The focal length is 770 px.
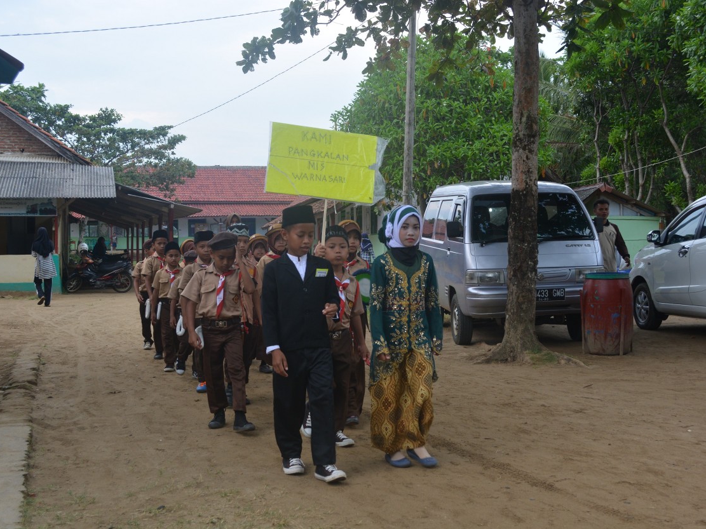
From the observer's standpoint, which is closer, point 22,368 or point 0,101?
point 22,368

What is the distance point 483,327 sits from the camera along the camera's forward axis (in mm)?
13050

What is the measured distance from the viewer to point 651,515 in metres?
3.94

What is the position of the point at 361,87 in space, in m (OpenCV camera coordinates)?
(0.27, -5.37, 23.33)

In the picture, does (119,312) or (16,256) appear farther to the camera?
(16,256)

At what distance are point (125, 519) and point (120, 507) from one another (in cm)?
22

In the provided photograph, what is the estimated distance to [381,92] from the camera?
22.2m

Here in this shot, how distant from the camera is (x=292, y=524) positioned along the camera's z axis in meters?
3.92

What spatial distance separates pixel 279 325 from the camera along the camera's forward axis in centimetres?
480

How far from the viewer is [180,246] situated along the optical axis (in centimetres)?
983

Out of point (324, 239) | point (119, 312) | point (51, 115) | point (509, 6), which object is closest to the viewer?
point (324, 239)

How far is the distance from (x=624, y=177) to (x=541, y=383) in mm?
19143

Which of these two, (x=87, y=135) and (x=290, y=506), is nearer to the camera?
(x=290, y=506)

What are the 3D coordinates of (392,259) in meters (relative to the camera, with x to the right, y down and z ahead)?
(0.26, -0.03, 5.04)

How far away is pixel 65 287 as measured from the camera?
23413 millimetres

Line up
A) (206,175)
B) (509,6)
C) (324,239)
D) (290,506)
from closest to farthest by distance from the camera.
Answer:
(290,506) → (324,239) → (509,6) → (206,175)

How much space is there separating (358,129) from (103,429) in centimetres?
1795

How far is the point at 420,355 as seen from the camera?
197 inches

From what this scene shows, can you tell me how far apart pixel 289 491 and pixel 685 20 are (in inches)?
576

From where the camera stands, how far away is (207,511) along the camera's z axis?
415 cm

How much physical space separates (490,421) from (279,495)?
7.88 feet

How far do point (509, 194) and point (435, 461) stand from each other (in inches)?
256

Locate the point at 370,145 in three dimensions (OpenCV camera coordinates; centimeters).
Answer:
(21, -143, 918)
